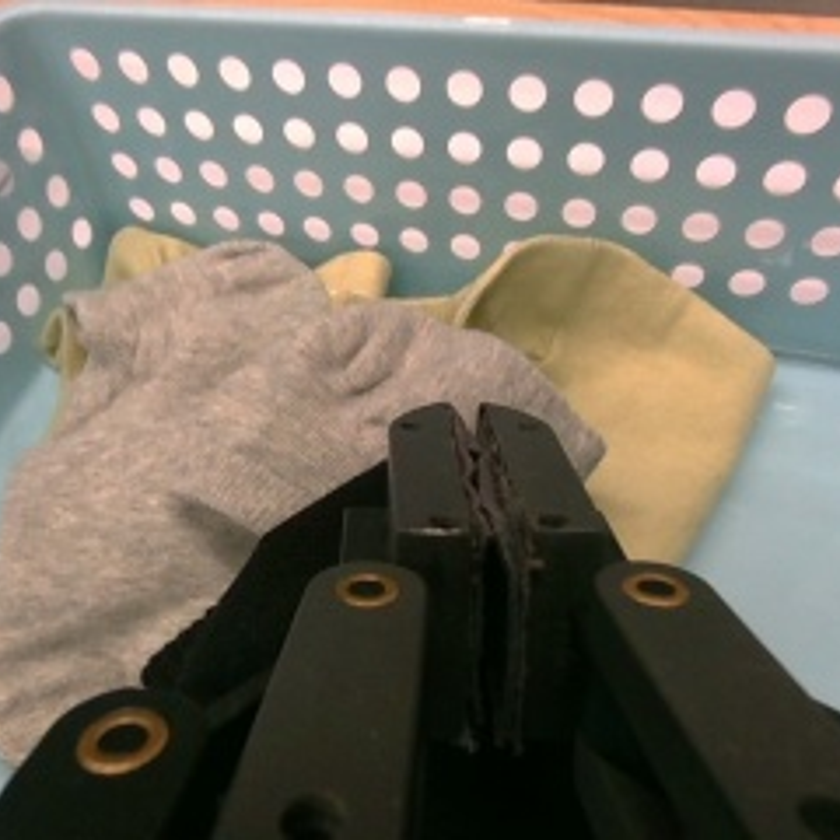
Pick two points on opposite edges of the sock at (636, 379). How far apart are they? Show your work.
True size ~ 7.3 cm
Edge pixels: (522, 242), (722, 482)
Size in pixels = sqrt((722 - 522)**2 + (482 - 242)**2) = 312 px
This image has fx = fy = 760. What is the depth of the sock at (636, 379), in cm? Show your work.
Depth = focal length * true size / size in pixels = 760 * 7.3 / 312 = 17.8 cm
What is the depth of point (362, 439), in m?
0.155
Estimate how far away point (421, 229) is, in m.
0.212
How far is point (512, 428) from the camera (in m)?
0.105
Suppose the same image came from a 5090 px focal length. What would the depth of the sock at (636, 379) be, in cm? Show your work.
Depth = focal length * true size / size in pixels = 5090 * 7.3 / 312 = 119.1 cm
